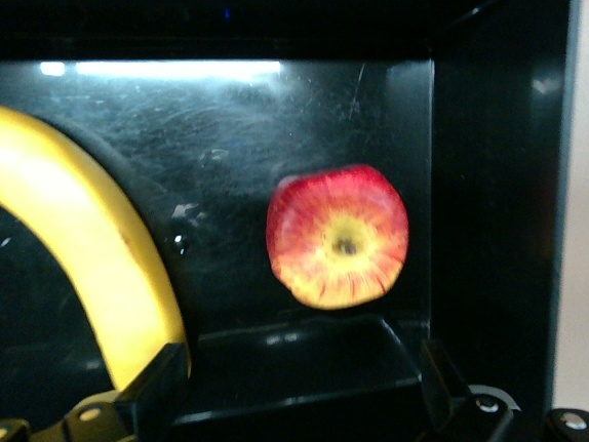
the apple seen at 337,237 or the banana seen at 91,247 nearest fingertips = apple
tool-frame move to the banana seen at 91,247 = 0.097 m left, 0.040 m up, 0.015 m forward
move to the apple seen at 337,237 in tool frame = 0.013 m right, 0.045 m up, 0.016 m forward
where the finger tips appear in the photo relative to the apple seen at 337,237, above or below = below
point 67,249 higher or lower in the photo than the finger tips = higher
